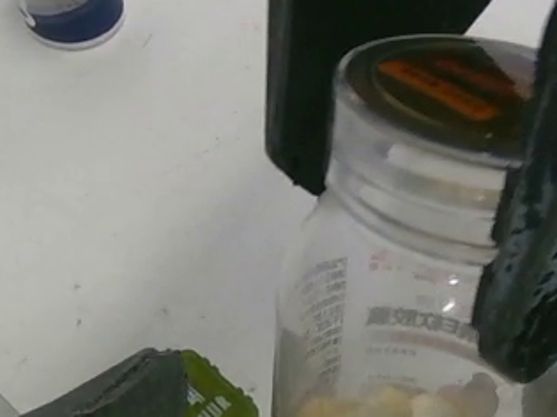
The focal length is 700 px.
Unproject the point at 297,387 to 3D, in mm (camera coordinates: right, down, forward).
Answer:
(3, 25, 94)

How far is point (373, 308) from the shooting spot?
8.1 cm

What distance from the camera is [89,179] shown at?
13.12 inches

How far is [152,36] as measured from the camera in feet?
1.251

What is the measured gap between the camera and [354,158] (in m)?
0.080

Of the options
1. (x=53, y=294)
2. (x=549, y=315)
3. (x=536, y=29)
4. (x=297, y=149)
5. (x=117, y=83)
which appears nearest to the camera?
(x=549, y=315)

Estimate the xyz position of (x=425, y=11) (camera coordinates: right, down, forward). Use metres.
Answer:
(0.022, -0.029, 0.103)

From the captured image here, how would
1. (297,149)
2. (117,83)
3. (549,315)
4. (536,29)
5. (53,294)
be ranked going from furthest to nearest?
(536,29)
(117,83)
(53,294)
(297,149)
(549,315)

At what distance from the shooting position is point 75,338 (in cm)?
29.1

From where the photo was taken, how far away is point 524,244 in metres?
0.064

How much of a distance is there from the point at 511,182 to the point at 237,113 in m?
0.295

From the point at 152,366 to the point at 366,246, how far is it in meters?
0.066

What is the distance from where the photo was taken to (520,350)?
6.8cm

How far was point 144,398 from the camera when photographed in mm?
124

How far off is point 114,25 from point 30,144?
0.079 metres

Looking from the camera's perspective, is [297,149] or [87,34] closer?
[297,149]

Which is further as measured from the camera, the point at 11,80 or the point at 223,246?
the point at 11,80

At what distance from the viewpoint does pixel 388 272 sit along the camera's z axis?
7.9 centimetres

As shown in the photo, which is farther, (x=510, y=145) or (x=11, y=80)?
(x=11, y=80)

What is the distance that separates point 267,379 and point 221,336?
0.088ft

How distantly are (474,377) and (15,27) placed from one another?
361mm

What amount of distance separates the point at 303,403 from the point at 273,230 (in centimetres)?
22.6

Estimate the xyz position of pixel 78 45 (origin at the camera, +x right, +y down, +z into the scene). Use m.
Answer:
(-0.100, -0.081, 0.372)
